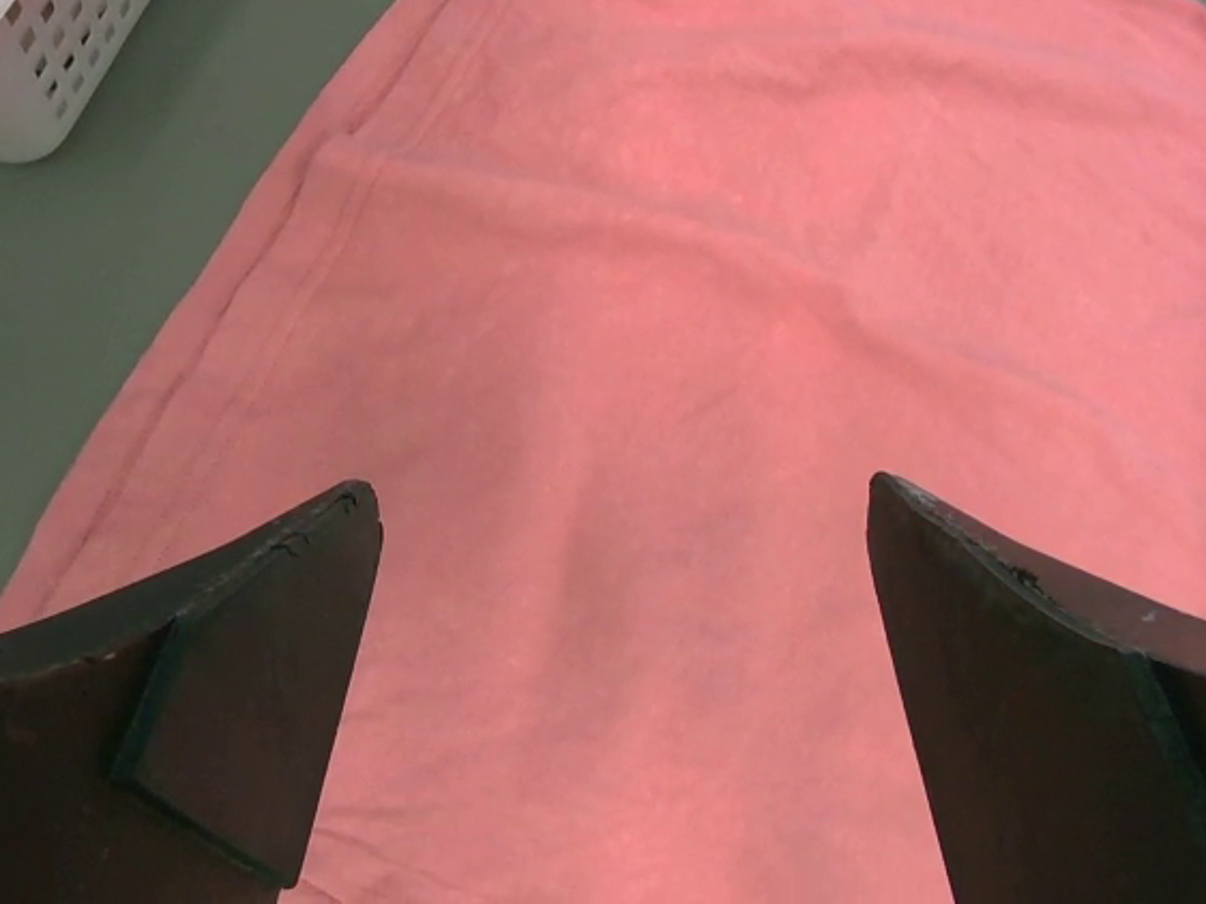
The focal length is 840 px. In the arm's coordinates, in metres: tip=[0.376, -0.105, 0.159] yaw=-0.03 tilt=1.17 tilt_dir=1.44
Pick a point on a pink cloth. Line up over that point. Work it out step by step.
Pink cloth: pixel (724, 196)
Spot straight below the gripper: (533, 564)
Error right in the image: about 0.069 m
Error up in the image: about 0.140 m
Image right, in the arm's axes = (cos(yaw), sin(yaw)) = (cos(-0.03), sin(-0.03)) = (1.000, -0.030)
Image up, in the arm's axes = (-sin(yaw), cos(yaw)) = (0.030, 1.000)
Move = error right * image right + error up * image up = 0.069 * (1.000, -0.030) + 0.140 * (0.030, 1.000) = (0.073, 0.138) m
New position = tip + move = (0.376, -0.105) + (0.073, 0.138) = (0.449, 0.033) m
Distance to move = sqrt(0.073^2 + 0.138^2) = 0.156 m
Already lined up (within 0.02 m)? 0.156 >= 0.02, so no
